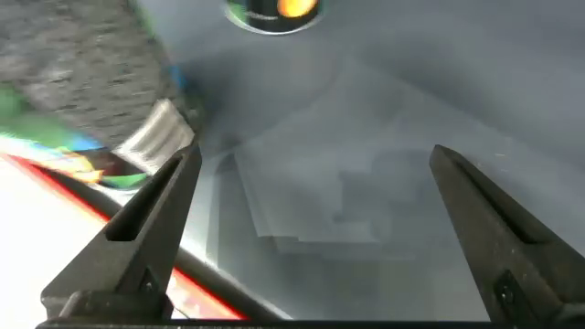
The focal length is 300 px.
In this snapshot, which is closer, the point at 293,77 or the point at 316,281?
the point at 316,281

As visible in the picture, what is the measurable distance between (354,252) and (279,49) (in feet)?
0.385

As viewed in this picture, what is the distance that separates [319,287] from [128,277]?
0.083 metres

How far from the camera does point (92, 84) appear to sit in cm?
8.4

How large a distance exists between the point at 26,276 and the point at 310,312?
143 millimetres

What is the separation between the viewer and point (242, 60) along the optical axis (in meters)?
0.170

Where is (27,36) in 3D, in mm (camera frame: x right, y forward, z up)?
(-58, 67, 28)

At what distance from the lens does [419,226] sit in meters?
0.140

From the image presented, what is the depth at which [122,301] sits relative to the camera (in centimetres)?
6.5

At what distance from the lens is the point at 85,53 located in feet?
0.257

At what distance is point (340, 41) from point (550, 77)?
0.124 metres

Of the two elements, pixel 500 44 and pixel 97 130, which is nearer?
pixel 97 130

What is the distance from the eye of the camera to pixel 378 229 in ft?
0.455

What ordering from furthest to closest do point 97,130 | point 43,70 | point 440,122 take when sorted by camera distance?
point 440,122, point 97,130, point 43,70

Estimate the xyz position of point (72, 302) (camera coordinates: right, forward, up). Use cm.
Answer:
(-4.3, 6.1, -2.8)

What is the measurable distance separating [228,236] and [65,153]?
7.0 cm

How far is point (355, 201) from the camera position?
0.143 meters

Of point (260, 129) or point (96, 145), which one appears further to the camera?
point (260, 129)

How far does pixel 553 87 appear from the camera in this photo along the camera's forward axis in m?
0.169

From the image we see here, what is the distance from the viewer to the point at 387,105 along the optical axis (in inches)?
6.38

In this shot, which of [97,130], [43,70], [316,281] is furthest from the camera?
[316,281]

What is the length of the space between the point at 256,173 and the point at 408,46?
0.118 m

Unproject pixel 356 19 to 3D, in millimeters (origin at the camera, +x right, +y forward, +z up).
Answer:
(42, 180, 87)
